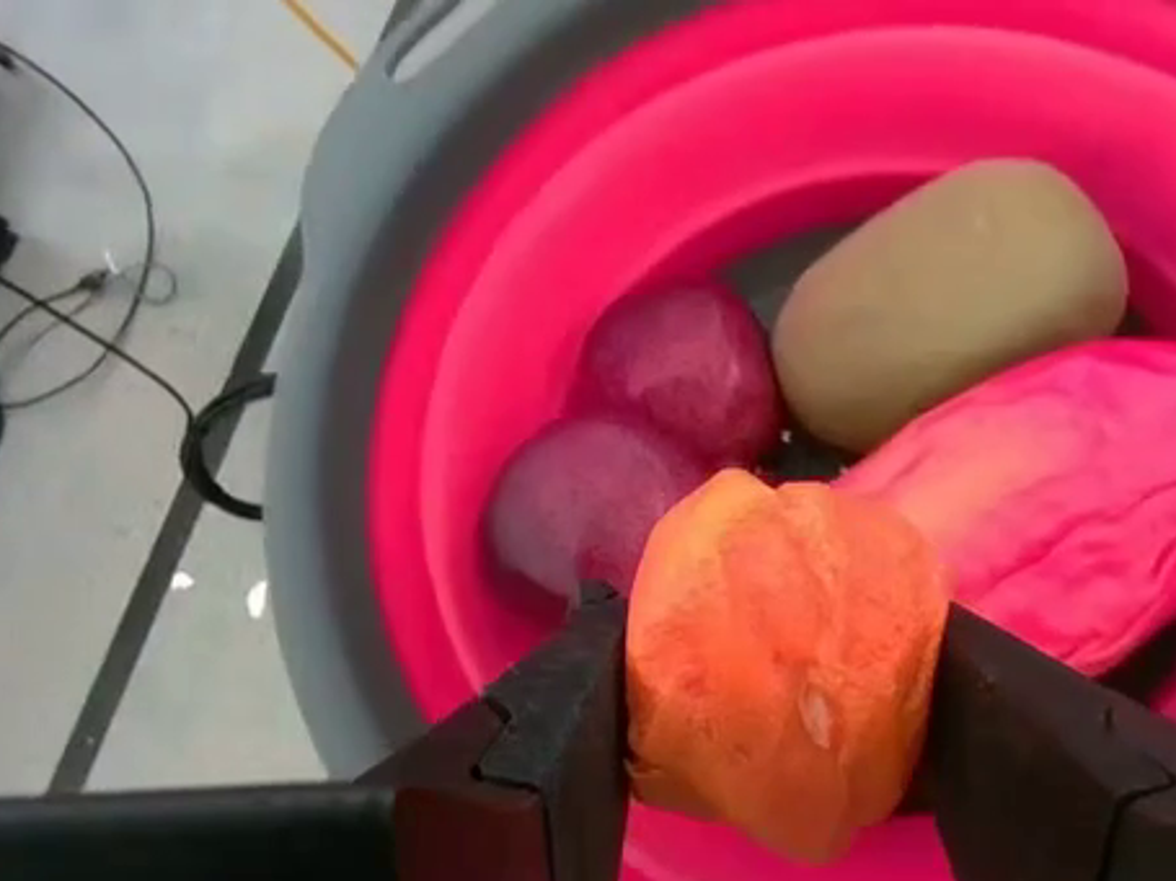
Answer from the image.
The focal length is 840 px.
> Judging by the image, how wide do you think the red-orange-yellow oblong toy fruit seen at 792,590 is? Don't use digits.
Three centimetres.
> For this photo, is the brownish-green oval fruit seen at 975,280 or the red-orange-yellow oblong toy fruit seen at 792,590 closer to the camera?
The red-orange-yellow oblong toy fruit.
